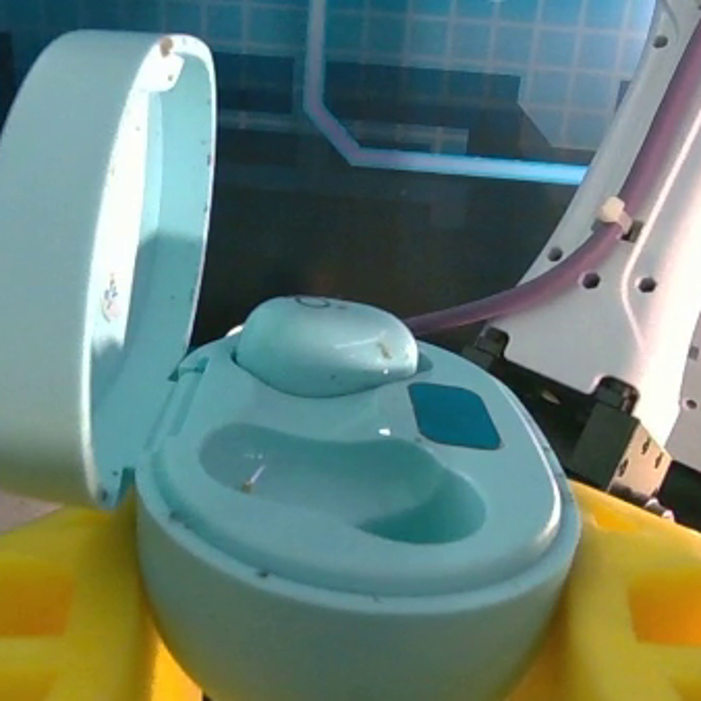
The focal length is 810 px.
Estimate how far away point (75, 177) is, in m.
0.061
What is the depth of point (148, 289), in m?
0.096
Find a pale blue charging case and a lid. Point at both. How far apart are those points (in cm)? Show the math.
Pale blue charging case: at (376, 604), depth ≈ 5.5 cm
Lid: at (100, 185), depth ≈ 6.1 cm
Difference in the image plane ≈ 3.5 cm
Depth difference = 6.1 - 5.5 = 0.6 cm
Distance = √(difference in the image plane² + depth difference²) = √(3.5² + 0.6²) = 3.6 cm
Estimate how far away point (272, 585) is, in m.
0.055
